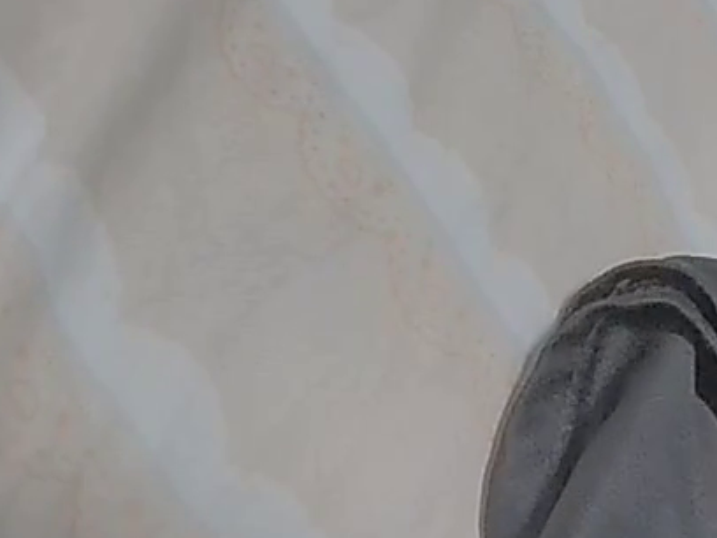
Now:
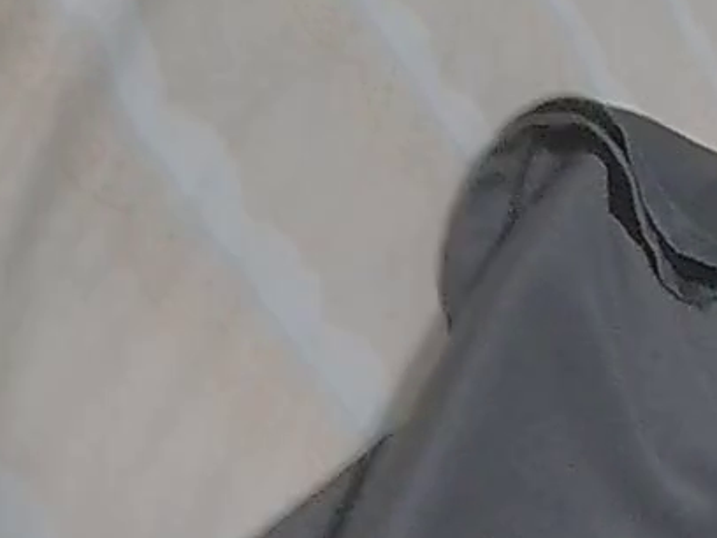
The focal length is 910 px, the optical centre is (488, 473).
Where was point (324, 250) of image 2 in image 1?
[334, 502]
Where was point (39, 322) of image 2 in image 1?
out of view
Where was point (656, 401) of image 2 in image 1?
out of view
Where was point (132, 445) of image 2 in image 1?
out of view
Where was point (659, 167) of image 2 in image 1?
out of view
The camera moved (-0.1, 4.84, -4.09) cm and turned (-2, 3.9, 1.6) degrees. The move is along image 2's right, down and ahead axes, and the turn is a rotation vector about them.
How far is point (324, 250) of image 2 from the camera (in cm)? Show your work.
In image 1: (334, 502)
Lens distortion: small
With the camera's turn undone = (334, 502) rotated by (2, -3.9, -1.6) degrees = (270, 476)
Shift in y = 476 - 250 = 226 px
Pixels from centre = 476 - 473 = 3 px
Depth = (focal length * move down - pixels from centre * move ahead) / shift = (910 * 4.84 - 3 * (-4.09)) / 226 = (4404.4 - (-12.27)) / 226 = 4416.67 / 226 = 19.5 cm
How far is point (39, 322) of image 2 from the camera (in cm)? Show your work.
In image 1: out of view, so can't triangulate
Depth ≈ 14.7 cm
